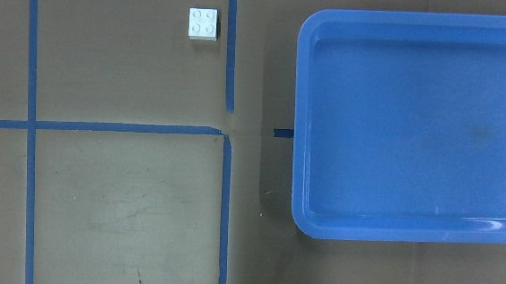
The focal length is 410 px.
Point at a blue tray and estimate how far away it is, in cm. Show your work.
Pixel: (405, 120)
Edges: (403, 240), (409, 13)
Apparent size = √((409 - 403)² + (240 - 13)²) = 227 px
Actual size ≈ 26.4 cm
Distance from the camera = focal length × actual size / apparent size = 410 × 26.4 / 227 = 47.7 cm
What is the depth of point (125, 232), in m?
0.52
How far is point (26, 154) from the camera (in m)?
0.52
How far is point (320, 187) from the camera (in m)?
0.52
